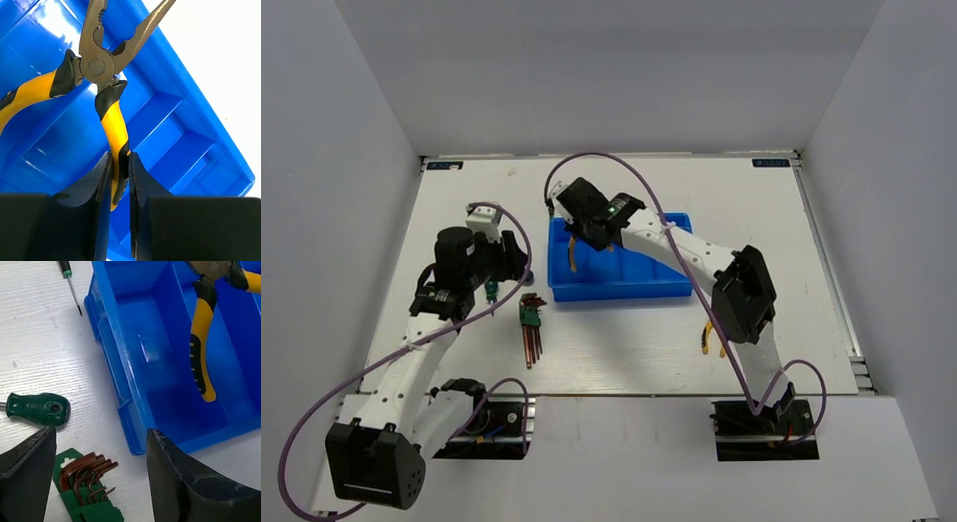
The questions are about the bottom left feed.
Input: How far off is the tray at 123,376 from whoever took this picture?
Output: That's 10.3 inches.
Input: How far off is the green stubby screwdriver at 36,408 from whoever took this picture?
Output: That's 10.9 inches.
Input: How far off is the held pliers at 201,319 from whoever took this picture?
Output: That's 9.0 inches.
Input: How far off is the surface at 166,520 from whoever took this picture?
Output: That's 3.6 inches.
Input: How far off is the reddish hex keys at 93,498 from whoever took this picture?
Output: That's 11.4 inches.
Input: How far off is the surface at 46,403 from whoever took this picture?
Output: That's 11.0 inches.
